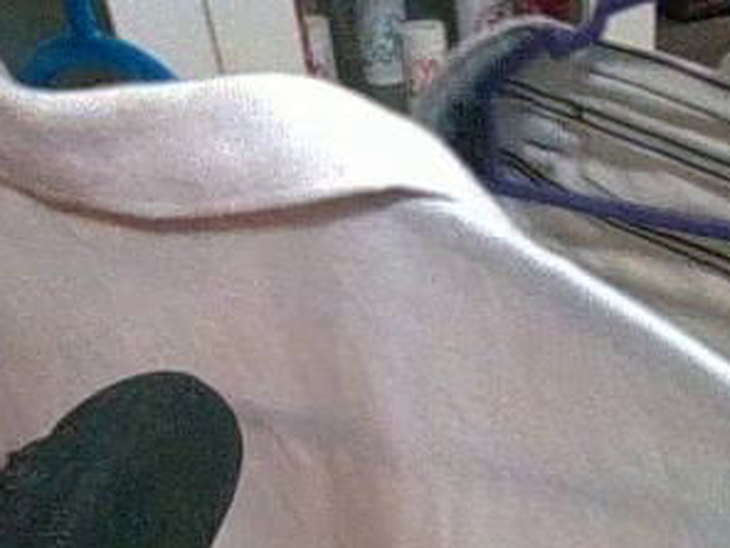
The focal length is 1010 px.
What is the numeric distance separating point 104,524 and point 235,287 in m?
0.173

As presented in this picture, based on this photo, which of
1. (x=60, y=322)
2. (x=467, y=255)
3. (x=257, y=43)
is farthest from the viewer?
(x=257, y=43)

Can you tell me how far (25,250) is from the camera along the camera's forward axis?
27.2 centimetres

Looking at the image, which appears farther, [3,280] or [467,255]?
[3,280]

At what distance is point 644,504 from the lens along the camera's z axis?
0.207m

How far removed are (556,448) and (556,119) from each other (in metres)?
0.143

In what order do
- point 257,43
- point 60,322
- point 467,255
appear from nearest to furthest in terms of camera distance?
point 467,255 < point 60,322 < point 257,43

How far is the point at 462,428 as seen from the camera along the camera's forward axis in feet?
0.750

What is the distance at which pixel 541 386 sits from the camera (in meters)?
0.212

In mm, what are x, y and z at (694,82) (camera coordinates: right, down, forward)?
(97, -56, 291)

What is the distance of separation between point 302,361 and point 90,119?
7.4 cm

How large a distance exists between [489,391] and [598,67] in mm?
135

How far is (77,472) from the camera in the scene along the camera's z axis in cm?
7.7

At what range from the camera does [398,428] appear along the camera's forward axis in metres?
0.240

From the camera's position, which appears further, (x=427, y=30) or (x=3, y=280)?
(x=427, y=30)

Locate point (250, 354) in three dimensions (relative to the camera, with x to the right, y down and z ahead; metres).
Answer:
(-0.028, 0.021, 0.254)

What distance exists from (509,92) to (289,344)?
135 mm

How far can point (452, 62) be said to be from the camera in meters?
0.342

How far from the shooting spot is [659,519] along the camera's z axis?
20.5 centimetres

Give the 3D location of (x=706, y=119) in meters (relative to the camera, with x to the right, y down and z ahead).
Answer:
(0.100, -0.045, 0.290)

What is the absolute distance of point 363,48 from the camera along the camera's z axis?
34.63 inches

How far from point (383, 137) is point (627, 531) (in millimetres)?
99

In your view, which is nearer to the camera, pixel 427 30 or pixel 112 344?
pixel 112 344
